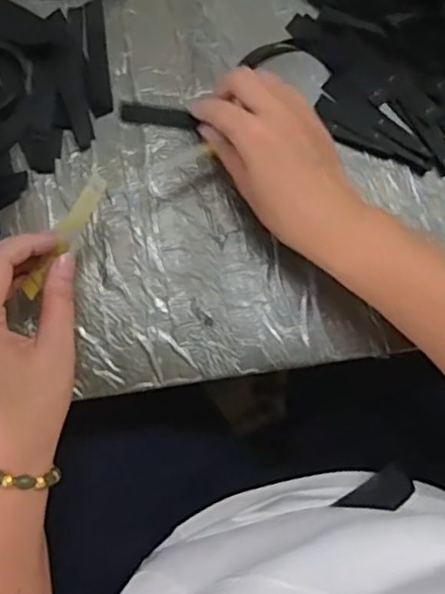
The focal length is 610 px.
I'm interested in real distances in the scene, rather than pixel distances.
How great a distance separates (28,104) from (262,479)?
396 millimetres

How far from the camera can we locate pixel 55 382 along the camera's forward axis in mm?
344

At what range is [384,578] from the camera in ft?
1.005

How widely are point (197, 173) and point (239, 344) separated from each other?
0.404ft

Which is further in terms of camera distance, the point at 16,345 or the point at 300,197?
the point at 300,197

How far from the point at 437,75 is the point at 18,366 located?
0.351 meters

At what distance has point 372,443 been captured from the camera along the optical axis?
610mm

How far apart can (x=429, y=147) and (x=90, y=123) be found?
0.243m

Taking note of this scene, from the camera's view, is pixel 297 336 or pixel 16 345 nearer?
pixel 16 345

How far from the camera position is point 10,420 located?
1.060 ft

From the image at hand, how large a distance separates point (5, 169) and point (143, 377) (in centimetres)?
17.6

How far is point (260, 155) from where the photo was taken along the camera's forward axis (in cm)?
37.7

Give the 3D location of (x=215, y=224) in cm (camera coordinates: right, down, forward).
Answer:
(-0.6, -5.3, 43.3)

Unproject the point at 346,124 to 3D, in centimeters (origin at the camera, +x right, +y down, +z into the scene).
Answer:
(8.8, -12.8, 45.6)

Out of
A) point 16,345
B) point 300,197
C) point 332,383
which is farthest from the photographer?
point 332,383

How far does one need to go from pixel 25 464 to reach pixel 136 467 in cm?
23.5

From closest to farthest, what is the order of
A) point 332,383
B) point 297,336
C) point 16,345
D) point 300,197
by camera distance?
point 16,345
point 300,197
point 297,336
point 332,383

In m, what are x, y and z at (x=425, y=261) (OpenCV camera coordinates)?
(0.116, -0.023, 0.385)

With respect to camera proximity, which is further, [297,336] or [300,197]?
[297,336]

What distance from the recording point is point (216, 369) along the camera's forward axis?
0.420m

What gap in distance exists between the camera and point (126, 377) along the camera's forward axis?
0.414m

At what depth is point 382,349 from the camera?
435 millimetres

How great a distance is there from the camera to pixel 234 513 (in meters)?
0.442
